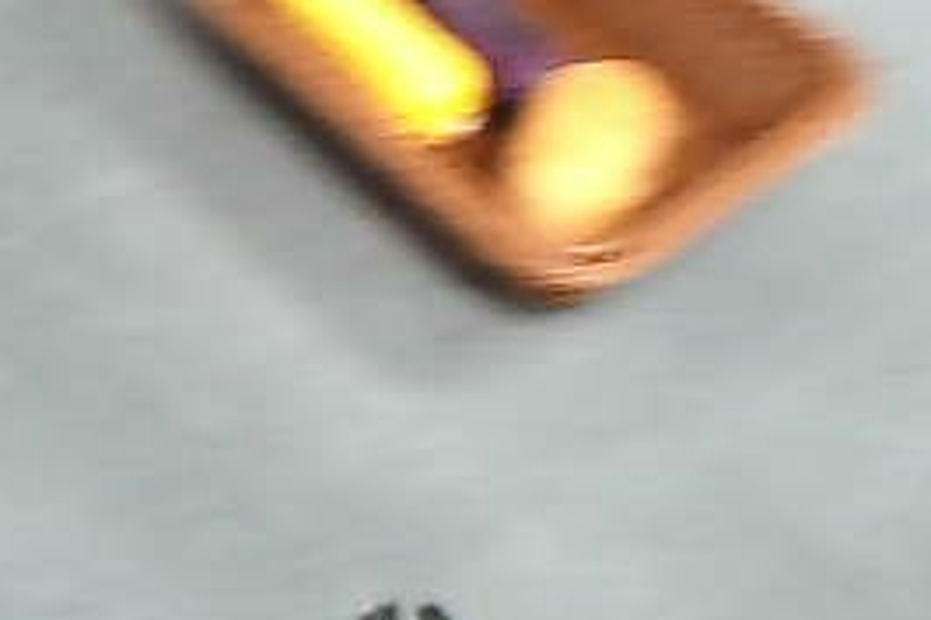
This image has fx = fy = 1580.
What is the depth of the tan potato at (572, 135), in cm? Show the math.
Actual size: about 6.5 cm
Opposite edges: (522, 107), (659, 185)
Size in pixels = sqrt((659 - 522)^2 + (185 - 107)^2) = 158 px
Depth = focal length * actual size / size in pixels = 1580 * 6.5 / 158 = 65.0 cm
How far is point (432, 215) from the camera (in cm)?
66.5
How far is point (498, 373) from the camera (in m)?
0.62
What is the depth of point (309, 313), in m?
0.63
